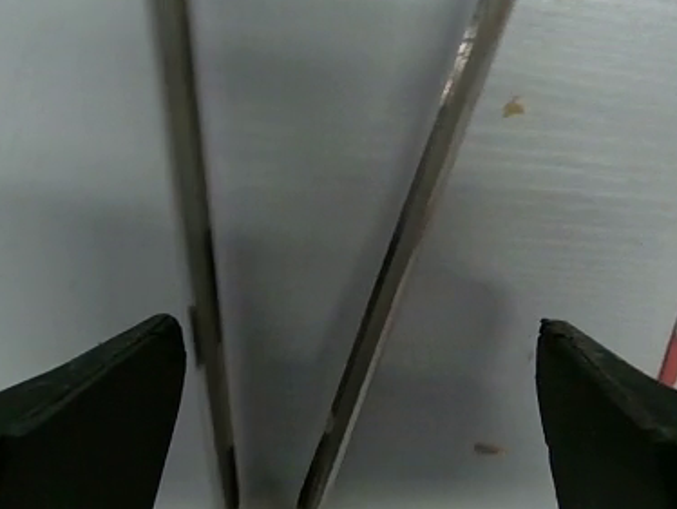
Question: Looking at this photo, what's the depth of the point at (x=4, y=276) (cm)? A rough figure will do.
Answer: 17 cm

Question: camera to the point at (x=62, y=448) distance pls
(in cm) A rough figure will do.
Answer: 10 cm

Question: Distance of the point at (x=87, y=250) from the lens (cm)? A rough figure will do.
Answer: 17 cm

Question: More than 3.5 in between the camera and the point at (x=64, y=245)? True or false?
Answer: true

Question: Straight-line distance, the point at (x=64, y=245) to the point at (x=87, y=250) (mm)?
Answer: 5 mm

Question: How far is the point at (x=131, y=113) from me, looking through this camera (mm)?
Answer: 153 mm

